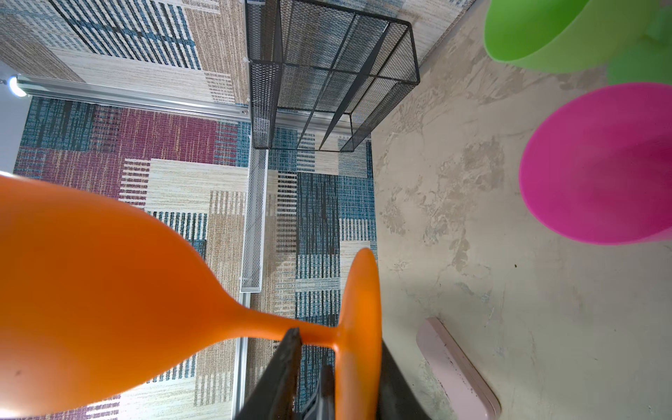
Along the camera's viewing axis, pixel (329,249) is 77 cm out.
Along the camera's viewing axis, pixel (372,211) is 84 cm out.
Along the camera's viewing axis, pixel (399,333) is 61 cm out.
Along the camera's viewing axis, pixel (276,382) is 7 cm out.
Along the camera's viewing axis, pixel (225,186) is 71 cm out.
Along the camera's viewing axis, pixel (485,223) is 38 cm out.
